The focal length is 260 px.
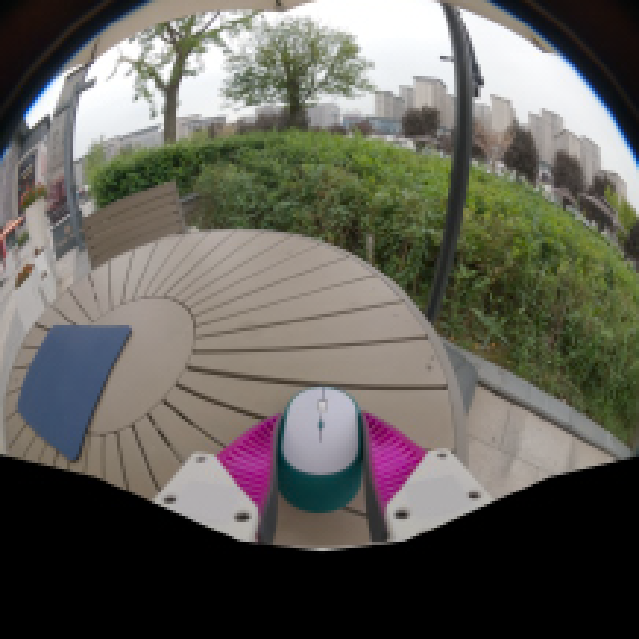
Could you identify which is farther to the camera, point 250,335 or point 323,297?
point 323,297

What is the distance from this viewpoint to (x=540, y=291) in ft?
3.310

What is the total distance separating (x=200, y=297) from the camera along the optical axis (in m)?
0.332

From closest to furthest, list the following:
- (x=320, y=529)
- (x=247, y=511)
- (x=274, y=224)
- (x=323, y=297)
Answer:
(x=247, y=511)
(x=320, y=529)
(x=323, y=297)
(x=274, y=224)

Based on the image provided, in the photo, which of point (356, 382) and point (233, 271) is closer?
point (356, 382)

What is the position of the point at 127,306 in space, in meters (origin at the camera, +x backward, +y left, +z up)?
(-0.320, 0.303, 0.020)

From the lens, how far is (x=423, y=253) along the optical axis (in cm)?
131.0

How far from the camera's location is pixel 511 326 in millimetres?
1147

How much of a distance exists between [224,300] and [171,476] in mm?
234

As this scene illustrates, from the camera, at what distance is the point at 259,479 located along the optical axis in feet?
0.276

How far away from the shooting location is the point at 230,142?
2.850 meters

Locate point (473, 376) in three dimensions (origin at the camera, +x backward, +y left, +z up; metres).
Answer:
(-1.020, -0.715, -0.267)

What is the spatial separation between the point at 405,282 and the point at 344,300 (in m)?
1.237

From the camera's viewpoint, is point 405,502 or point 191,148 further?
point 191,148

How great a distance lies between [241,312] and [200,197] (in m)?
2.780

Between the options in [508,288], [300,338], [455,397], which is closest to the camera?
[455,397]

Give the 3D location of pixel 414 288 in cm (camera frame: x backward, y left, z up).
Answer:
(-145.3, -56.8, 18.4)

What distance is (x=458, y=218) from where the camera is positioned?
589 millimetres

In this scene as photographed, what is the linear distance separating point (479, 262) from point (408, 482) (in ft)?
4.677

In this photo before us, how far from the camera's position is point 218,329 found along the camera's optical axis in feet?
0.930

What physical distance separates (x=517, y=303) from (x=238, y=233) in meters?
1.418

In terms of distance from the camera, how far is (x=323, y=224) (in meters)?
1.760

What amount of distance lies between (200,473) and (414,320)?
278mm
